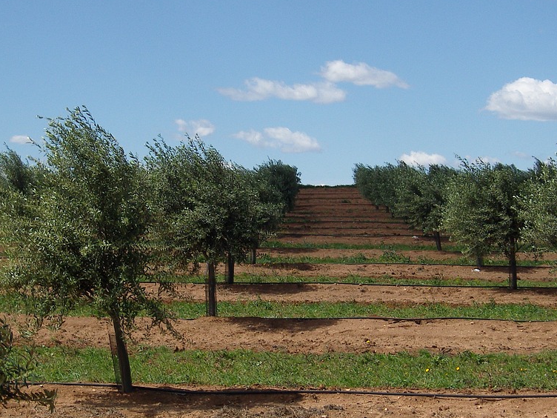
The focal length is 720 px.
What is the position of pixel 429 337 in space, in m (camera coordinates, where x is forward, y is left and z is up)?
(20.60, -4.40, -3.75)

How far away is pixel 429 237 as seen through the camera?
173ft

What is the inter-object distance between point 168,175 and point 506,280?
17.7m

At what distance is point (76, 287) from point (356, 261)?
25.8 metres

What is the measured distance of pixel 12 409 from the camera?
47.4ft

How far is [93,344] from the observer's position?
20.8 meters

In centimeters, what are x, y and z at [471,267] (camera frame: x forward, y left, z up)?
(3730, -1019, -307)

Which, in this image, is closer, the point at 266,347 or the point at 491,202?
the point at 266,347

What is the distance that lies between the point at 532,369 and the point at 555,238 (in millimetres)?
7048

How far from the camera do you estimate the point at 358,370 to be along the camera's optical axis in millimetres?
17366

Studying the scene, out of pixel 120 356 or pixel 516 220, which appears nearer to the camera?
pixel 120 356

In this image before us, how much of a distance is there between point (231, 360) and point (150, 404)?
400 centimetres

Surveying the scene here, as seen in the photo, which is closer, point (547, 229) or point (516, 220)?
point (547, 229)

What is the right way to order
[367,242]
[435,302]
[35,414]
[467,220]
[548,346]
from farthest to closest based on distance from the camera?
[367,242] > [467,220] > [435,302] > [548,346] > [35,414]

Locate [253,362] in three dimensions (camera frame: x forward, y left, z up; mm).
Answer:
(18325, 636, -3966)

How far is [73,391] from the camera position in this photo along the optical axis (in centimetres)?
1577

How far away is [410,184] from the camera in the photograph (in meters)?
52.0

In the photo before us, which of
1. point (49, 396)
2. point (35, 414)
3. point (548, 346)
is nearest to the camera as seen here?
point (49, 396)

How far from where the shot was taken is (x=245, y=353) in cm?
1923

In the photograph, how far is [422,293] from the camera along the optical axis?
94.1 feet

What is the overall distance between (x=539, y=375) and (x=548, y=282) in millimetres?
17290

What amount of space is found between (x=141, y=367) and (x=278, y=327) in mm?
5551

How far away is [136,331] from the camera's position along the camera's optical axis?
2181cm
